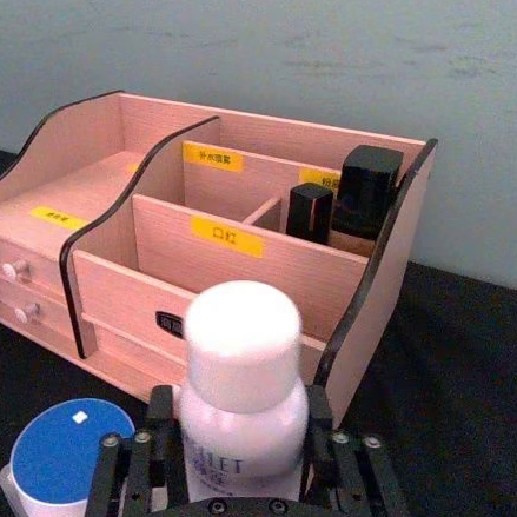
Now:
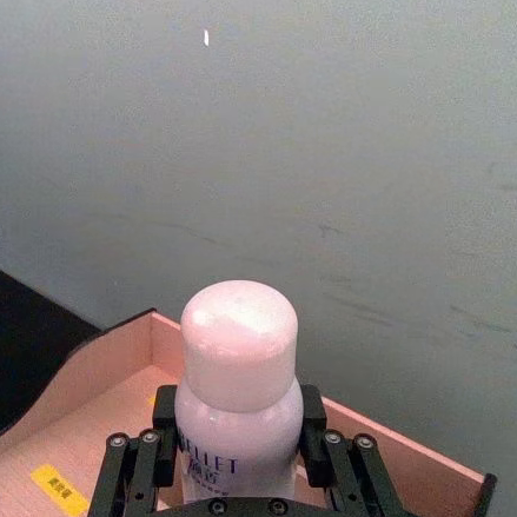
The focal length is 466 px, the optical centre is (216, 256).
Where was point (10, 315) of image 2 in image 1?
out of view
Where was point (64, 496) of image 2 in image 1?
[62, 220]
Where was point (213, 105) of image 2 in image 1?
out of view
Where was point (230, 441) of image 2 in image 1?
moved
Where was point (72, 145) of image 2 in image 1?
out of view
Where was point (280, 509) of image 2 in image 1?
on the gripper
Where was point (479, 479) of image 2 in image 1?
[422, 143]
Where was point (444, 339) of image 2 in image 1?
[389, 74]
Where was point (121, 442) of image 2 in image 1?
on the gripper
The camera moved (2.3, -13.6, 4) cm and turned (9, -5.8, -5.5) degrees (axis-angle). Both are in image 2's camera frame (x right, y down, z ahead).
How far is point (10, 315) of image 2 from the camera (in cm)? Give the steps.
In image 1: out of view, so can't triangulate
Depth by eye ≈ 65.7 cm
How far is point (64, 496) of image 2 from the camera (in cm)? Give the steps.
In image 1: (62, 220)
Lens distortion: small
Without the rotation = (62, 220) rotated by (-9, 5.8, 5.5) degrees = (114, 281)
Parallax in y = 281 − 496 = -215 px
Pixels from centre = 281 − 256 = 25 px
Depth = (focal length × move down − pixels from centre × move ahead) / parallax = (466 × (-13.6) − 25 × 4) / (-215) = (-6337.6 − 100) / (-215) = -6437.6 / (-215) = 29.9 cm
